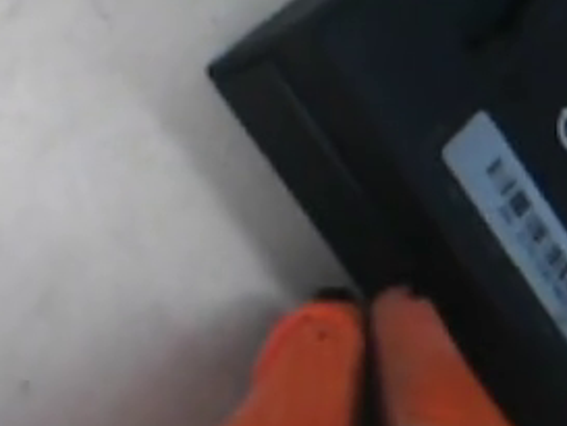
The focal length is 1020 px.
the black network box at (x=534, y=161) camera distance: 112mm
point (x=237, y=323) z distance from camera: 120mm
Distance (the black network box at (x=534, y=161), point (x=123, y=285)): 47mm
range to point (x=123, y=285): 114mm
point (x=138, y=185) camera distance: 115mm
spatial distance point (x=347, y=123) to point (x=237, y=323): 29mm
